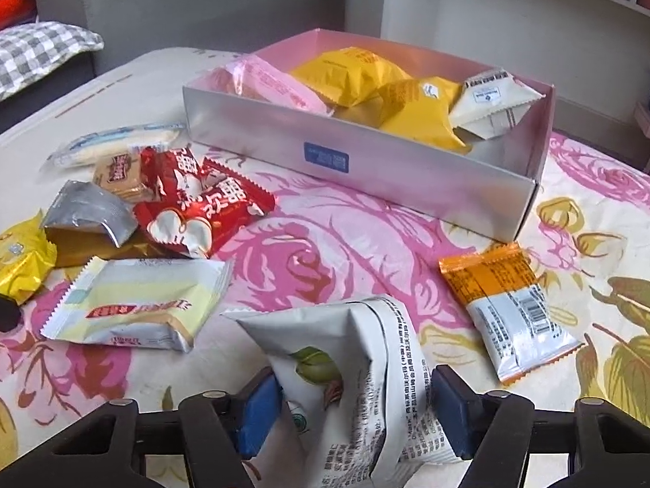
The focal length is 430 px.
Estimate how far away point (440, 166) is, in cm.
22.7
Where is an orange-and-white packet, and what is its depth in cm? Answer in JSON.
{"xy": [512, 311], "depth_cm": 19.0}
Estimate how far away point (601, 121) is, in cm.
101.7
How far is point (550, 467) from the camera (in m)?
0.147
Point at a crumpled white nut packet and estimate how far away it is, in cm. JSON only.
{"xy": [357, 363], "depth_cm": 11.2}
